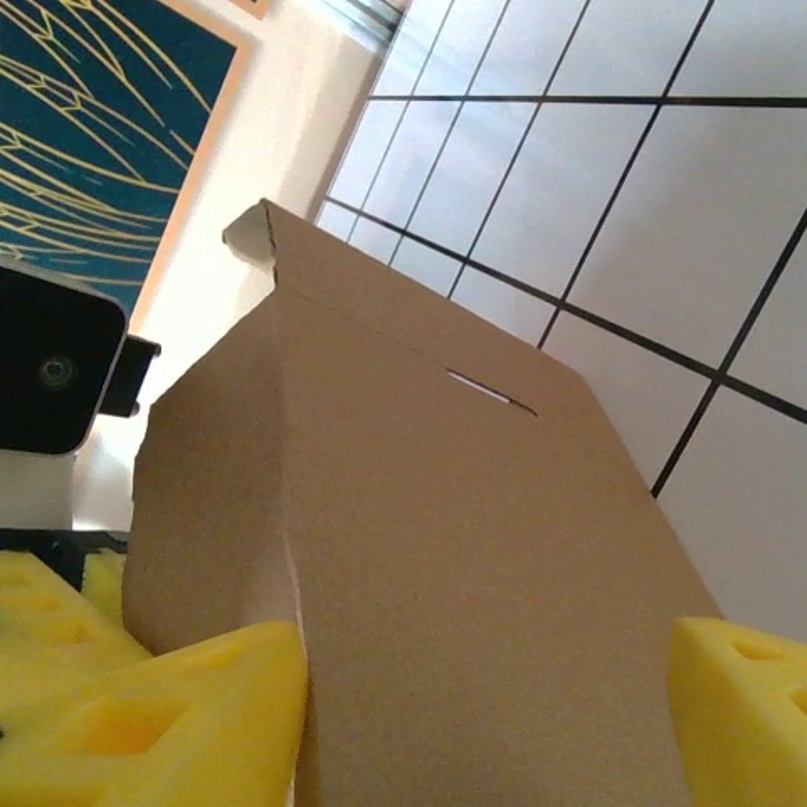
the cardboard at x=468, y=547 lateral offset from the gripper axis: 0.1 inches to the left.
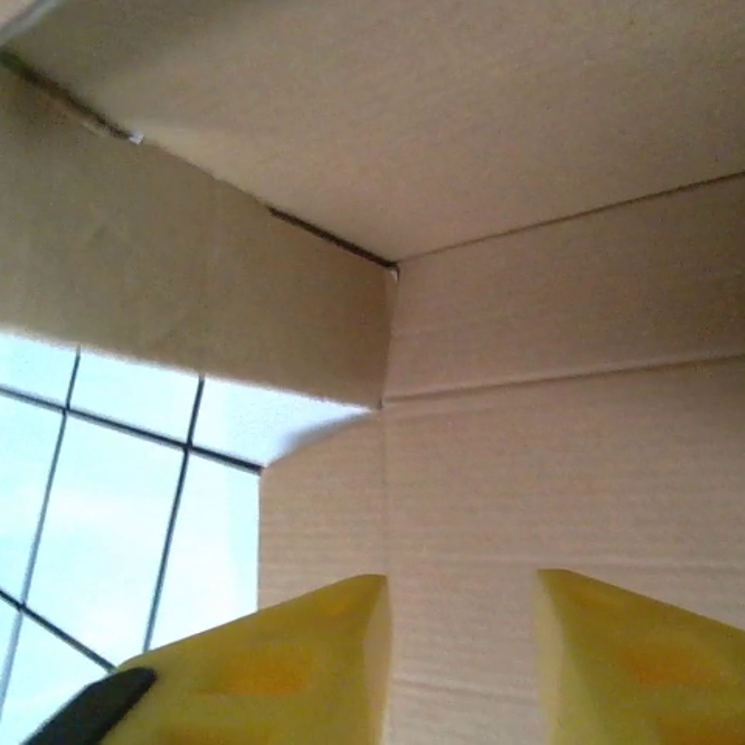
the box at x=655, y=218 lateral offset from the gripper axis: 2.2 inches to the right.
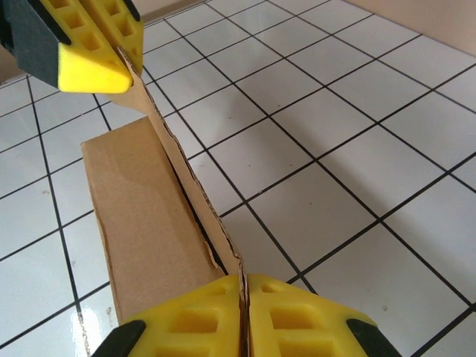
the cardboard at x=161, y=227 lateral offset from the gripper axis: 1.5 inches to the left.
